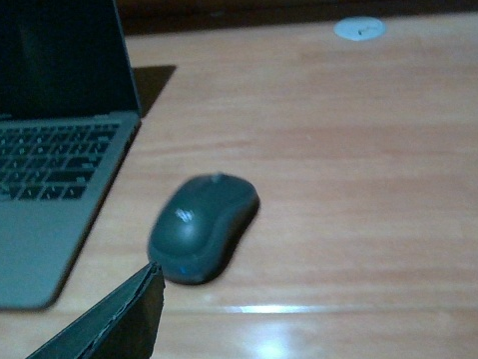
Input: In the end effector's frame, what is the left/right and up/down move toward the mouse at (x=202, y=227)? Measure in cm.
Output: 6.7 left, 8.5 down
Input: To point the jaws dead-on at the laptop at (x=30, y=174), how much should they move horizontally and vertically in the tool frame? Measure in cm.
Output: 23.8 left, 9.4 down
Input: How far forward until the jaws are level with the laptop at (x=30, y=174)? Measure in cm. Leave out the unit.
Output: 23.2
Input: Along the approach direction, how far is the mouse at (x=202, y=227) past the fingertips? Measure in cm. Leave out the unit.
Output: 14.0
